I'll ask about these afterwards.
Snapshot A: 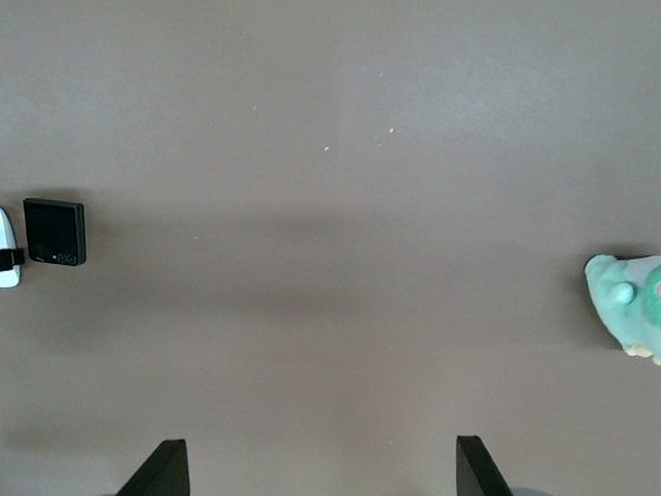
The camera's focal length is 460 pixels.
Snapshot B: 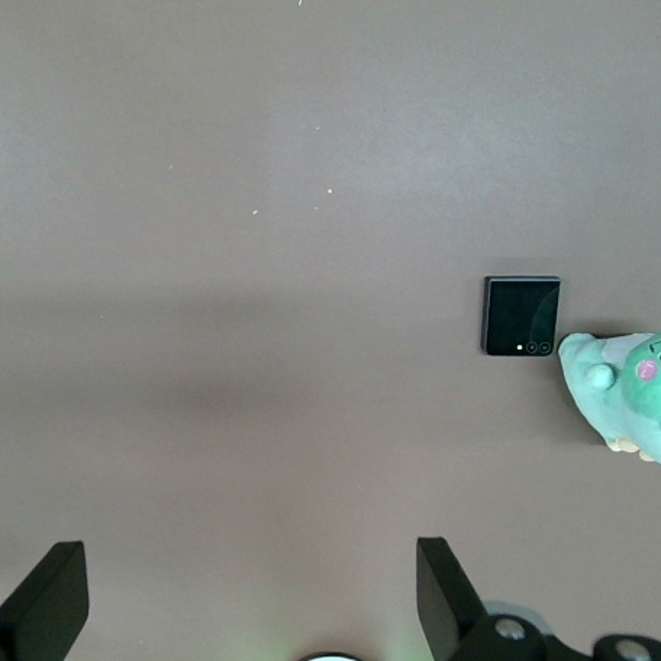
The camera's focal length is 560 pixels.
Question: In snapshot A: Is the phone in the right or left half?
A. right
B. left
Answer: B.

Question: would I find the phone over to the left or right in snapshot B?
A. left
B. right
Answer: B.

